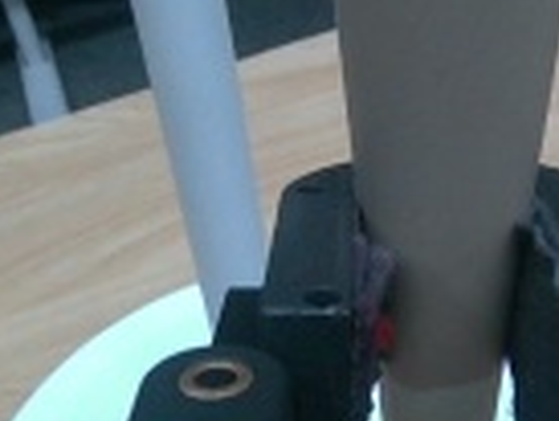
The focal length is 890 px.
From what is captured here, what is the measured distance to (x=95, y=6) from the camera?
6.101ft

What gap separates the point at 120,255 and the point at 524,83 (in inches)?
13.55

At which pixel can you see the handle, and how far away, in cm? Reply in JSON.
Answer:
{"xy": [463, 30], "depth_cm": 7.3}

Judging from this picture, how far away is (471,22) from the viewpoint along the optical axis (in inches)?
2.86

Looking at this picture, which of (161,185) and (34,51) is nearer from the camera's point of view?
(161,185)

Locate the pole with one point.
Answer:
[157, 10]

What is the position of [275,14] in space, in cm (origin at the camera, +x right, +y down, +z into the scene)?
(-0.5, -38.8, 176.4)

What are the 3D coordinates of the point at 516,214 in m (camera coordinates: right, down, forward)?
(0.024, 0.000, 0.088)

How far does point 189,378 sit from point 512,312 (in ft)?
0.131

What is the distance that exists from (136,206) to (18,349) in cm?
9.2

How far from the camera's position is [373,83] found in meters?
0.080

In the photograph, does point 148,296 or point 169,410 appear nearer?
point 169,410

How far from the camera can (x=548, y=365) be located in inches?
3.28

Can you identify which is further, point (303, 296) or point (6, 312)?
point (6, 312)

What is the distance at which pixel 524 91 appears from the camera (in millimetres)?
78

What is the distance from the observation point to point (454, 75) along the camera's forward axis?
0.076 m

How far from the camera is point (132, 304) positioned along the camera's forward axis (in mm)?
383

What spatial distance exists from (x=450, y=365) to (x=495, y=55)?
38 mm

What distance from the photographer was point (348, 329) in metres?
0.076
